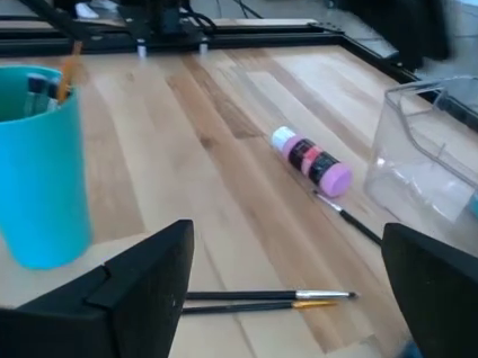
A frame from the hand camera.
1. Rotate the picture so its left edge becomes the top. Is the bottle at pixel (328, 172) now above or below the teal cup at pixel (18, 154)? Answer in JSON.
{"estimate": "below"}
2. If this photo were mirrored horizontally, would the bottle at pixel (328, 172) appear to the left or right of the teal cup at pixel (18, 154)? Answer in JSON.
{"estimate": "left"}
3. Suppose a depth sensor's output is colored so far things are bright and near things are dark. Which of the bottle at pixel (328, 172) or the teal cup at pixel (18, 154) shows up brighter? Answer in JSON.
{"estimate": "the bottle"}
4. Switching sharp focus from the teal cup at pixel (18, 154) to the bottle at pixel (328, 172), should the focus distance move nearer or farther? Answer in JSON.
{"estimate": "farther"}
